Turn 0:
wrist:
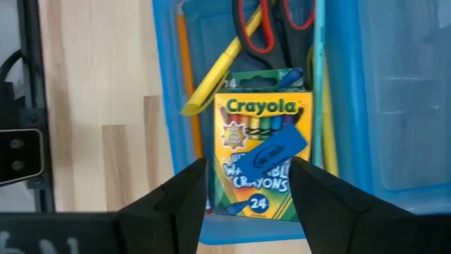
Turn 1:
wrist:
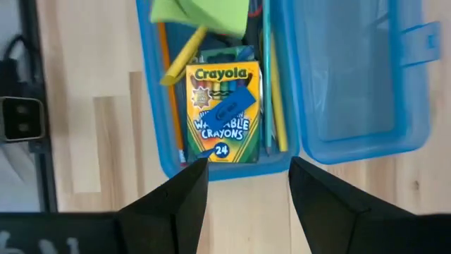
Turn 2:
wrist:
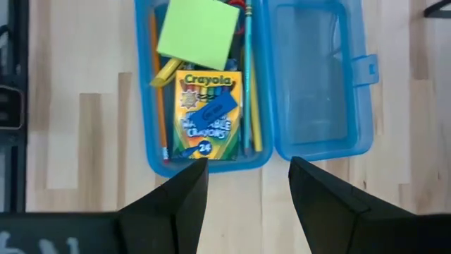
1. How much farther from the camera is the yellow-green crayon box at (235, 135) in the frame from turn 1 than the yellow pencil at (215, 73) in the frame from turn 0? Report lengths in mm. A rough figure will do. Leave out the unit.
30
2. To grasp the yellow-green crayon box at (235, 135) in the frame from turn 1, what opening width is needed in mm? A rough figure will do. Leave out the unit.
72
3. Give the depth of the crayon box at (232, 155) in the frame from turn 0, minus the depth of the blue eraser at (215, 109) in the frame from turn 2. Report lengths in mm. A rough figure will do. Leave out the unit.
-70
